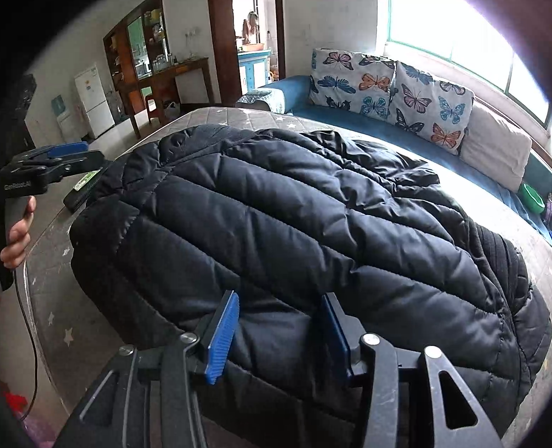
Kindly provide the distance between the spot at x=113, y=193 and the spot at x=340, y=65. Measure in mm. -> 1629 mm
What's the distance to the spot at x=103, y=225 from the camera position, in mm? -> 139 mm
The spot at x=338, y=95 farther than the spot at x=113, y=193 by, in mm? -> 1155 mm
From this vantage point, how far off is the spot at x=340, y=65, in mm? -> 1189 mm
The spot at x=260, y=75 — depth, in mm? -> 2781 mm
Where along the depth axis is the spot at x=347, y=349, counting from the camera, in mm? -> 66 mm
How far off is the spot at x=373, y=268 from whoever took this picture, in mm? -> 116 mm
